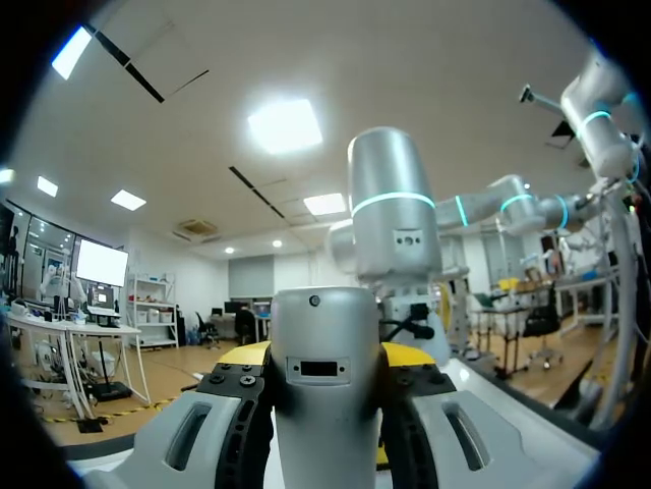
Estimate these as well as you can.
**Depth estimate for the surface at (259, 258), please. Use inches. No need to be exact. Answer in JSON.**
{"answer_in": 216}

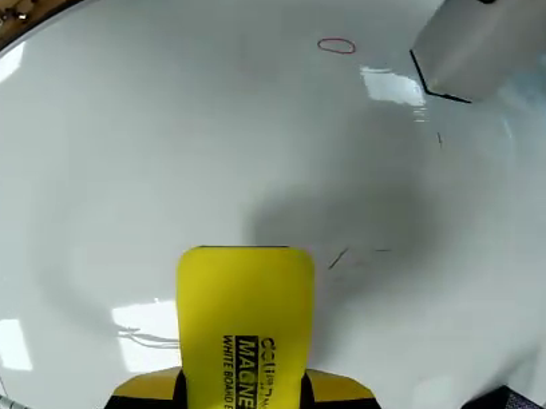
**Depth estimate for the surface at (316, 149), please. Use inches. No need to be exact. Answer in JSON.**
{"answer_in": 7}

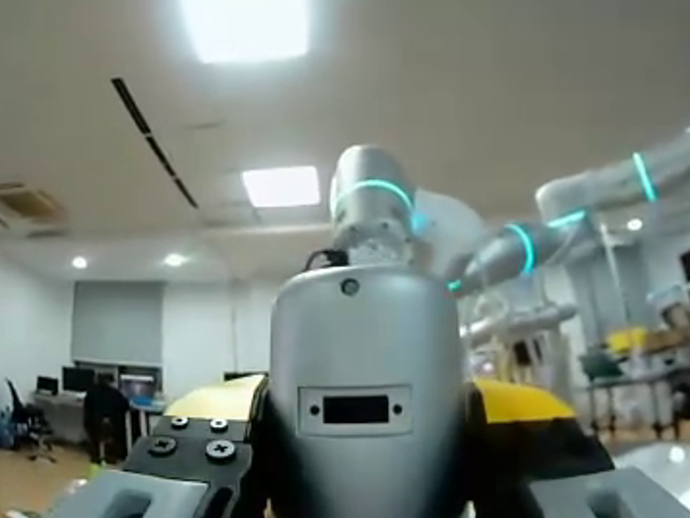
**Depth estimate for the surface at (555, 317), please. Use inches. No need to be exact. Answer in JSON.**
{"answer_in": 77}

